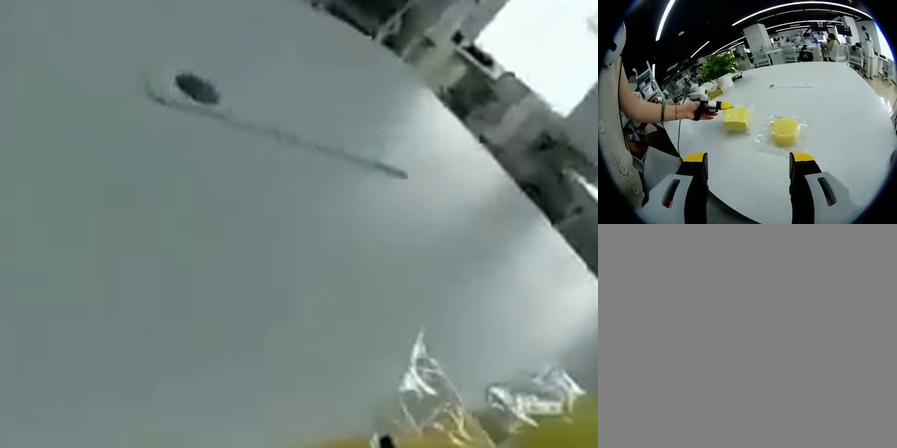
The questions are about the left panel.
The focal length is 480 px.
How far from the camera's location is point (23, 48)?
0.266 meters

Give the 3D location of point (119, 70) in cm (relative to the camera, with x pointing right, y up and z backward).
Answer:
(-13.5, 10.9, -31.8)

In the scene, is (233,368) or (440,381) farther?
(440,381)

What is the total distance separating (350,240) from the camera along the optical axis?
33.7 cm

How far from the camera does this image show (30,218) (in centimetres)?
19.0

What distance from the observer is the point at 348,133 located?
49.6 cm

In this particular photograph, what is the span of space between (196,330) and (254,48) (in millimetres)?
402

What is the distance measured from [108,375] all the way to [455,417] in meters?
0.193

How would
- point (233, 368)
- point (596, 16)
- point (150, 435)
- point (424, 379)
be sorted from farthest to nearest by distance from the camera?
point (596, 16) → point (424, 379) → point (233, 368) → point (150, 435)

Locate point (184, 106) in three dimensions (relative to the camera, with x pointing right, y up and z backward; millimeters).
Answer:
(-86, 85, -337)

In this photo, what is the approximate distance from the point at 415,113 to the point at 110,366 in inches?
27.17

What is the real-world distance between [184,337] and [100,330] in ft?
0.127

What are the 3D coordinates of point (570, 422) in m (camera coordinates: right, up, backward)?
(0.161, -0.125, -0.239)

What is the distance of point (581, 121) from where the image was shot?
420.6cm

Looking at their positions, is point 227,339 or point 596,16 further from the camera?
point 596,16

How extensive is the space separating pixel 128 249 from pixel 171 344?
5.1 centimetres

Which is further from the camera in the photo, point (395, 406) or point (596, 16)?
point (596, 16)

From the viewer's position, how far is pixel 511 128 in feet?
15.125

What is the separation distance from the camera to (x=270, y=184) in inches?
12.99

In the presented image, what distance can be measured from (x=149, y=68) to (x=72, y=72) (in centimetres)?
7.6

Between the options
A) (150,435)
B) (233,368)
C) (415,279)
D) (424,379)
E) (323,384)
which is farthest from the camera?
(415,279)

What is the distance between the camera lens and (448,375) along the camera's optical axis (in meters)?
0.281

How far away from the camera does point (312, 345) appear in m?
0.238
